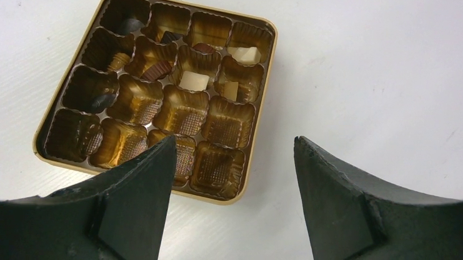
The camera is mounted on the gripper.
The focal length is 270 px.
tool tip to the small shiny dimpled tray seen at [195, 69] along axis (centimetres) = 12.6
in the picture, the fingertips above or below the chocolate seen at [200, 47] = below
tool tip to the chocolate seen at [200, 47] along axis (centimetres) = 14.8
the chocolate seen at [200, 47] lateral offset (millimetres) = left 36
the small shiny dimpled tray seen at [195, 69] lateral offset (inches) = left 1.6
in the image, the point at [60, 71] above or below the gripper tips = above
